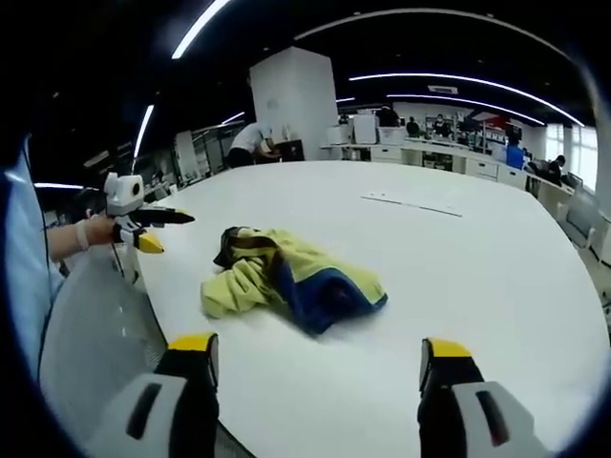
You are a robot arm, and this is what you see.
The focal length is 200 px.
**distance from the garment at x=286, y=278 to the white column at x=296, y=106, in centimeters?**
297.0 centimeters

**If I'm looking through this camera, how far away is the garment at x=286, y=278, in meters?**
0.231 meters

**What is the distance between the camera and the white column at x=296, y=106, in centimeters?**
239.8 centimeters

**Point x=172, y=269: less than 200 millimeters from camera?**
no

